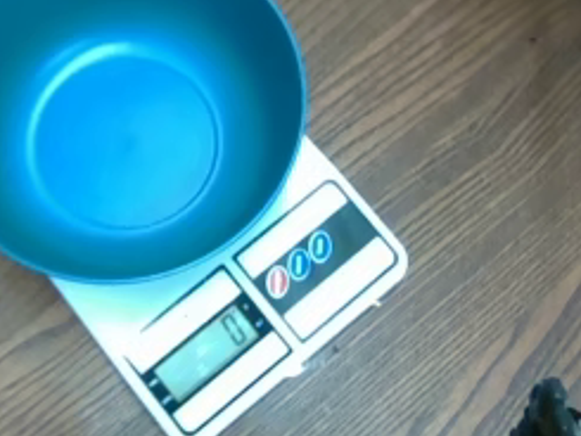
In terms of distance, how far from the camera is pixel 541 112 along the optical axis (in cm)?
46.0

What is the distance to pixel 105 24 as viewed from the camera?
393 millimetres

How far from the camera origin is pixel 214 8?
375 millimetres

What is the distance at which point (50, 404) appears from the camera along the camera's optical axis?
0.389 metres

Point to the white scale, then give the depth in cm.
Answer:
[323,261], 40.6 cm

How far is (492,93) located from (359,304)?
14.9 cm

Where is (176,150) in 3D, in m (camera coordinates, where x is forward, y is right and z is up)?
(0.399, -0.060, 0.035)

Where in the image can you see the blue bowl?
(117,103)

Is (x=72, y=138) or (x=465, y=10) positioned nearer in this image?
(x=72, y=138)

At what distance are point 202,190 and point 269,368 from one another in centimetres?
9.5

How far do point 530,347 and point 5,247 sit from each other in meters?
0.269

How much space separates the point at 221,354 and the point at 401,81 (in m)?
0.188

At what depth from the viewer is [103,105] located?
0.397 metres

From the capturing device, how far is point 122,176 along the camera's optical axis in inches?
15.46

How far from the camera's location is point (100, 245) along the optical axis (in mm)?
377

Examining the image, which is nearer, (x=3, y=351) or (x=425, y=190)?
(x=3, y=351)

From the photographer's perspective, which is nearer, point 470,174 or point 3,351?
point 3,351

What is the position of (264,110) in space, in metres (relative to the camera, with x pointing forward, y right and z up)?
(0.379, -0.014, 0.053)

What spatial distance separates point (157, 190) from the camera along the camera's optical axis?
39.4 centimetres
